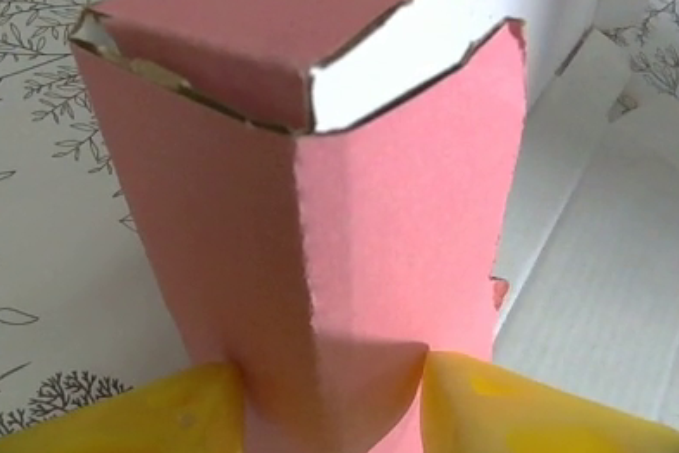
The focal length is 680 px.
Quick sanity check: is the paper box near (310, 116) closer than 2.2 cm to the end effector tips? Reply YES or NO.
NO
